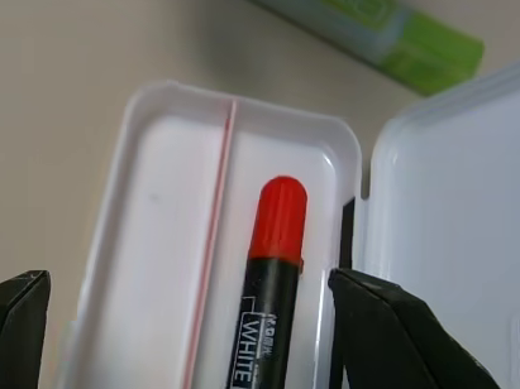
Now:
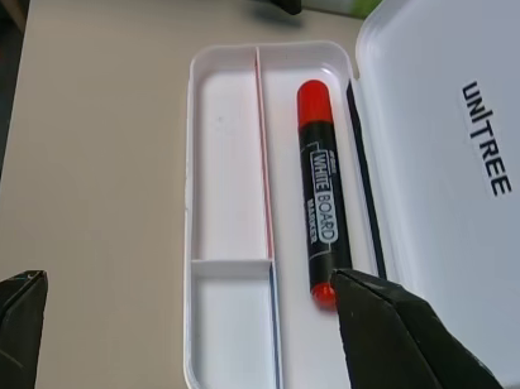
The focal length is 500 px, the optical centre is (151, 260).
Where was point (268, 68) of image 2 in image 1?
[245, 130]
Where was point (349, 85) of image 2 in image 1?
[352, 201]
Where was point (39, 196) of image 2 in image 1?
out of view
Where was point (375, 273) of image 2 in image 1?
out of view
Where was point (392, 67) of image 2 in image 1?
[418, 205]
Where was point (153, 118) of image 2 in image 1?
[59, 170]
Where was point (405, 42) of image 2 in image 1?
[448, 175]
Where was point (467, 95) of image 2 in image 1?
out of view
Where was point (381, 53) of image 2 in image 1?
[407, 170]
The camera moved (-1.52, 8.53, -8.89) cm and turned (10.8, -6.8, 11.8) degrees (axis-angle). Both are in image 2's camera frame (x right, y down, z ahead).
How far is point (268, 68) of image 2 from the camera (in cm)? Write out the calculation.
Same point in image 1: (245, 130)
Lens distortion: small
Without the rotation = (245, 130) rotated by (-10.8, 6.8, -11.8) degrees = (284, 202)
Shift in y = 202 - 68 = 134 px
Pixels from centre = 202 - 260 = -58 px
Depth = (focal length * move down - pixels from centre * move ahead) / shift = (500 * 8.53 - (-58) * (-8.89)) / 134 = (4265 - 515.62) / 134 = 3749.38 / 134 = 28.0 cm
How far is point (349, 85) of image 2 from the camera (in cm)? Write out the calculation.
Same point in image 1: (352, 201)
Lens distortion: small
Without the rotation = (352, 201) rotated by (-10.8, 6.8, -11.8) degrees = (414, 246)
Shift in y = 246 - 85 = 161 px
Pixels from centre = 246 - 260 = -14 px
Depth = (focal length * move down - pixels from centre * move ahead) / shift = (500 * 8.53 - (-14) * (-8.89)) / 161 = (4265 - 124.46) / 161 = 4140.54 / 161 = 25.7 cm
